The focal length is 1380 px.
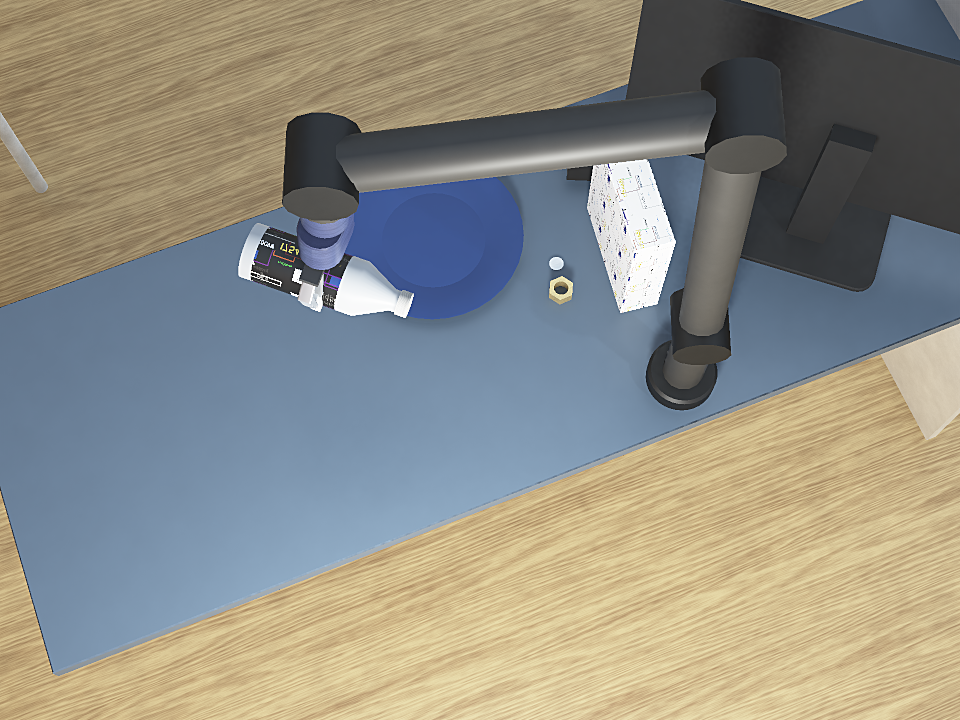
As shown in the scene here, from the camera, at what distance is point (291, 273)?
5.124ft

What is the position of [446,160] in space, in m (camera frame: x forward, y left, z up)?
(1.277, 0.031, 0.185)

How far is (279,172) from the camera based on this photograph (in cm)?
296.9

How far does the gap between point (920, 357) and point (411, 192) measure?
1.158m

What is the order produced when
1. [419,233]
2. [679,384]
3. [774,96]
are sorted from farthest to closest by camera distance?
1. [419,233]
2. [679,384]
3. [774,96]

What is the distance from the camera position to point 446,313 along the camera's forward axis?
76.21 inches

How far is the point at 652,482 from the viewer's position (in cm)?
272.7

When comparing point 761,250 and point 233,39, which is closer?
point 761,250

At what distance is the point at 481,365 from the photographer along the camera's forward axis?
192.7 centimetres

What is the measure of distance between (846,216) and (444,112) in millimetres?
1237

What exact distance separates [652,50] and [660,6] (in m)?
0.094

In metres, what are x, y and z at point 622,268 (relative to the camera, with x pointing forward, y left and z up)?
(1.860, -0.192, 0.123)

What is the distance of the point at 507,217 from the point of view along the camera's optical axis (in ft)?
6.528

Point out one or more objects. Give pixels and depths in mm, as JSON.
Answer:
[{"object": "plate", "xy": [441, 242], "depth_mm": 1988}, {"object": "monitor", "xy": [837, 130], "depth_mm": 1735}]

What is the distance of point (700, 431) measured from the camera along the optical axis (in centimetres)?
276.3

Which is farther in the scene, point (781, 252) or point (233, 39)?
point (233, 39)

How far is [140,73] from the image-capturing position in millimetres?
3056

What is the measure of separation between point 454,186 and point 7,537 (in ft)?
4.165
